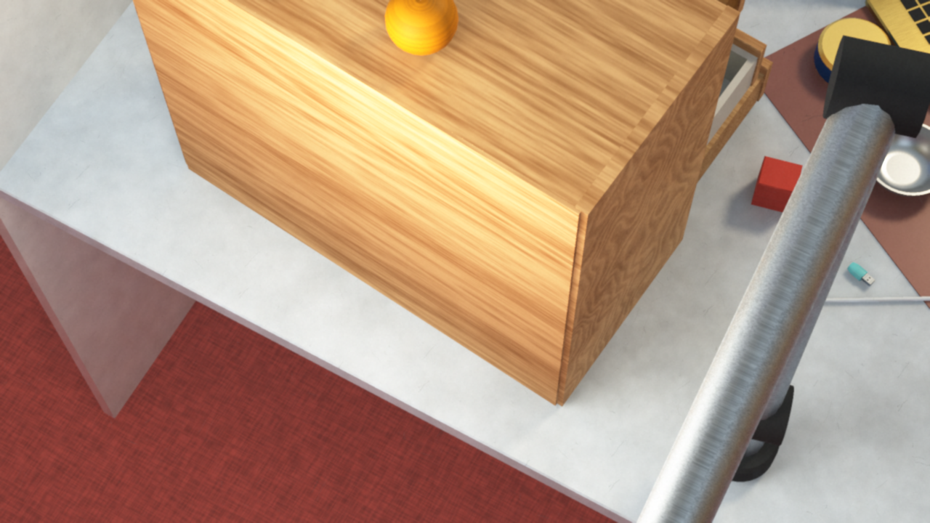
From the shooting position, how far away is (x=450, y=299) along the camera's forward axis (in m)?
1.681

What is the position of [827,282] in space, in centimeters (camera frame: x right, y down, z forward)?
(30.1, 1.7, 135.9)

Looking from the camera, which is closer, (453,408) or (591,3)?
(591,3)

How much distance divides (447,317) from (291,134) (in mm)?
275

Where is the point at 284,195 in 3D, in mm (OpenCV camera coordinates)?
(-192, -71, 1739)

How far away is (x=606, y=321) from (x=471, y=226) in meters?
0.254

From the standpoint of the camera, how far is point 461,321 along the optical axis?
67.36 inches

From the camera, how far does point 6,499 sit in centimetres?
246.8

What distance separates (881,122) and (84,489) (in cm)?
165.3

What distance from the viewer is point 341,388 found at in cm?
254.3

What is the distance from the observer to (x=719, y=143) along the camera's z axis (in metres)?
1.826

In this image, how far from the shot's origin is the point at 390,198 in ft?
5.133

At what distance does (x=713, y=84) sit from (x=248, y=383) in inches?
49.00

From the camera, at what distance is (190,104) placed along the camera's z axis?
169.6 cm

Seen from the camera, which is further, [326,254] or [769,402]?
[326,254]

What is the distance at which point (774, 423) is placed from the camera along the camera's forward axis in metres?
1.584

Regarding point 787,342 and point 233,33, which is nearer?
point 787,342
